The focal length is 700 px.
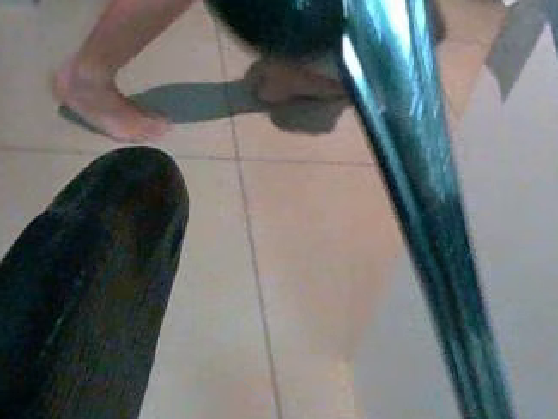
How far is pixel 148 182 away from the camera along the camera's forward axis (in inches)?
3.71

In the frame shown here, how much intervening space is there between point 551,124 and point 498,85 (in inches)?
4.15

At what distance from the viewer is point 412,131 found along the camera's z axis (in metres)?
0.083

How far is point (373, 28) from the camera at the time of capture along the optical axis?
82 mm

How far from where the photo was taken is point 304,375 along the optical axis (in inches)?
39.54

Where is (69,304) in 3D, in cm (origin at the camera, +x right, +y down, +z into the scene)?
(-1.9, 0.9, 6.9)

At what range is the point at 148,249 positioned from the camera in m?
0.091

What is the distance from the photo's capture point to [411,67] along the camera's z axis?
0.271 feet

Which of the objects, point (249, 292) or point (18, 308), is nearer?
point (18, 308)

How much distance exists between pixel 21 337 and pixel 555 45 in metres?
0.601

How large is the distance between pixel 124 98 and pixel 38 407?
124.5 cm

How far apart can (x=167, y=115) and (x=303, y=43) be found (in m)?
1.282

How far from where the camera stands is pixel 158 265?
95 millimetres

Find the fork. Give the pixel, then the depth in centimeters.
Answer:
[406, 134], 8.3 centimeters

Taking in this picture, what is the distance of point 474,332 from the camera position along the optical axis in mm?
89

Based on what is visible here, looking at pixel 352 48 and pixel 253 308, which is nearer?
pixel 352 48

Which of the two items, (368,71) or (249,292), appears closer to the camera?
(368,71)

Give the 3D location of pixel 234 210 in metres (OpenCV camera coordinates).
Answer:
(-0.072, -0.001, 1.196)
